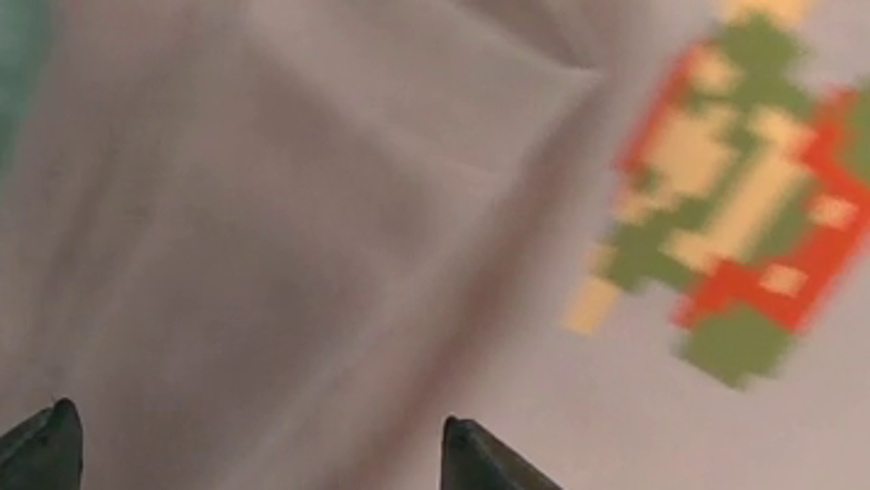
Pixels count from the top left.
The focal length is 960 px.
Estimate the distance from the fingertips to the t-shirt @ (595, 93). around 0.11 m
